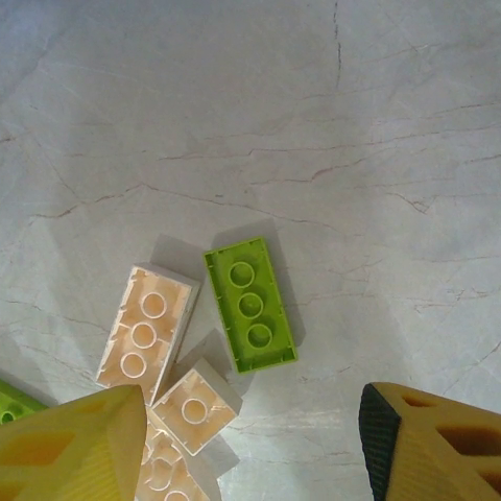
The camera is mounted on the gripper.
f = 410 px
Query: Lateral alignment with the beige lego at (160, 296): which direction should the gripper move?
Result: left
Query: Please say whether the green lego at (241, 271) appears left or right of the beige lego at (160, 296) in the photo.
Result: right
